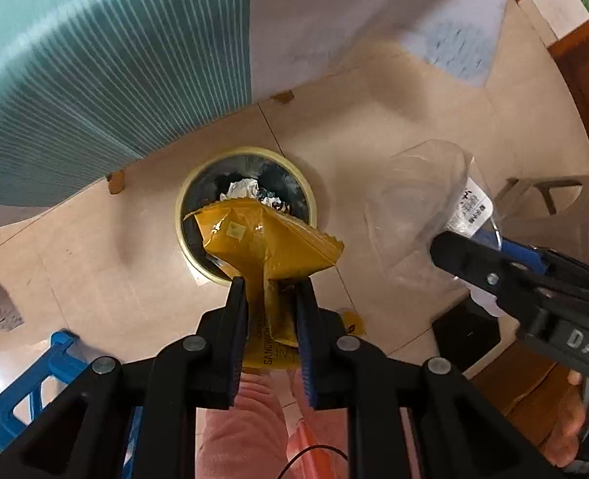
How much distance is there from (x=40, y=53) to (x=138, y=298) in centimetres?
81.6

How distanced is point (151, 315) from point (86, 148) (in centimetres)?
72.9

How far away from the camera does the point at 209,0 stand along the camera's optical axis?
10.8 centimetres

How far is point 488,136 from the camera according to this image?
0.903 m

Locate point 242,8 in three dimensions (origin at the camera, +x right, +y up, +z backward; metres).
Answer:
(-0.026, 0.121, -0.122)

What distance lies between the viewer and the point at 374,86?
0.843m

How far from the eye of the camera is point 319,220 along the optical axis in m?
0.827

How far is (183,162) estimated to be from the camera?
79.0cm

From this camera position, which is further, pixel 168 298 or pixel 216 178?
pixel 168 298

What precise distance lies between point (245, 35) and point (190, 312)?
78.0cm

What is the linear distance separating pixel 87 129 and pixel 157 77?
0.060m

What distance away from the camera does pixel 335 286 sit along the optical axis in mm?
835

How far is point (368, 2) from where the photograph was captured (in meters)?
0.155

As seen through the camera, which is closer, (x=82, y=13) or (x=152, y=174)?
(x=82, y=13)

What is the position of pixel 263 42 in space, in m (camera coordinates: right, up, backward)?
(-0.018, 0.124, -0.161)

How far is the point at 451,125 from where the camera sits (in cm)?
87.9

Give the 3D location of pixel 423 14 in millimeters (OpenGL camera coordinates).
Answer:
(127, 204, -204)

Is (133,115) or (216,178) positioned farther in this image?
(216,178)

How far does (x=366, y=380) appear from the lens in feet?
0.223

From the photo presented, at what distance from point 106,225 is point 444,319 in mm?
1077

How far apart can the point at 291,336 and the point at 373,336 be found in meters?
0.821

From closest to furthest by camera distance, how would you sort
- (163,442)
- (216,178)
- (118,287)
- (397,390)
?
(163,442) < (397,390) < (216,178) < (118,287)

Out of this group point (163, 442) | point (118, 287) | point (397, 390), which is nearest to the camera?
point (163, 442)
